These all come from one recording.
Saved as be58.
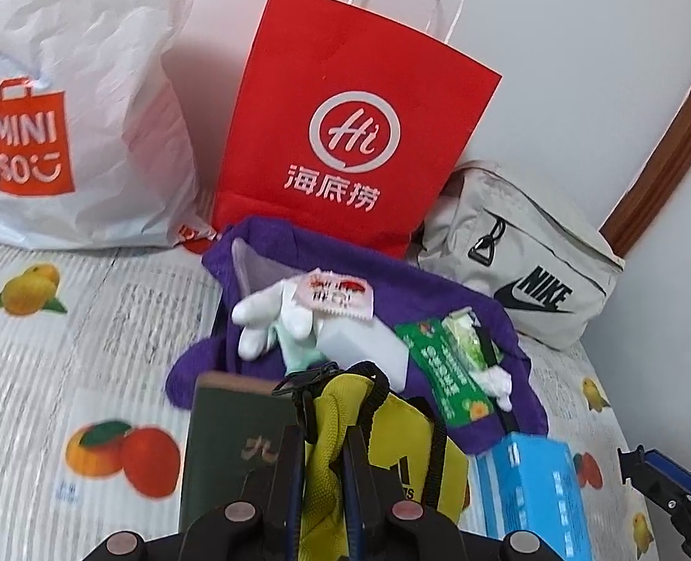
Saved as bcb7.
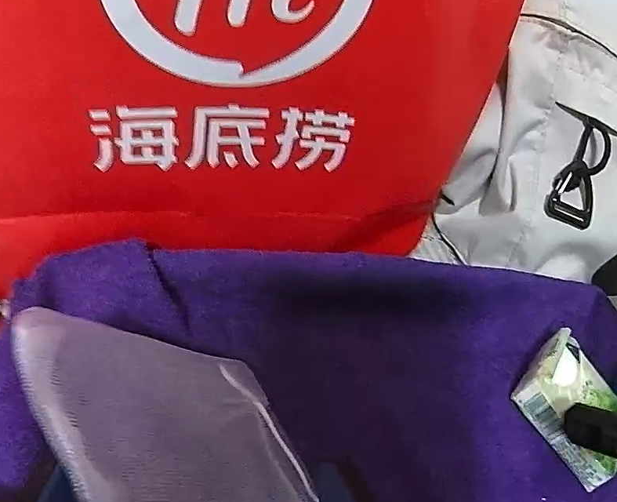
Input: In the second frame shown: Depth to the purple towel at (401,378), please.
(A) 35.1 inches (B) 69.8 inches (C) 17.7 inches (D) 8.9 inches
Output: D
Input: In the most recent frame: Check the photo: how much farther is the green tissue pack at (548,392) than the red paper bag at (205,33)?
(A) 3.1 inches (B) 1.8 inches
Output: A
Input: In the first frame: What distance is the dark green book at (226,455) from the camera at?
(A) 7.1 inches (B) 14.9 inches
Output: A
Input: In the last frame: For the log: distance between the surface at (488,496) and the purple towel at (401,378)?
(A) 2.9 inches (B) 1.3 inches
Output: A
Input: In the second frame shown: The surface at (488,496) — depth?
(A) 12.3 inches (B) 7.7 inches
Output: B
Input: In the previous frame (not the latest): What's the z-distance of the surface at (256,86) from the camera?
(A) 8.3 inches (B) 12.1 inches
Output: B
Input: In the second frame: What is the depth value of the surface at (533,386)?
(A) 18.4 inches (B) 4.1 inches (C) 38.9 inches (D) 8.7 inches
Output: D
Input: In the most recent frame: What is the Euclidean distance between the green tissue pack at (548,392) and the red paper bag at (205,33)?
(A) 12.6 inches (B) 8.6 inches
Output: B
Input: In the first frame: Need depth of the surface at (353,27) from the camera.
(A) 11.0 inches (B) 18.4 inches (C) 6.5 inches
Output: A
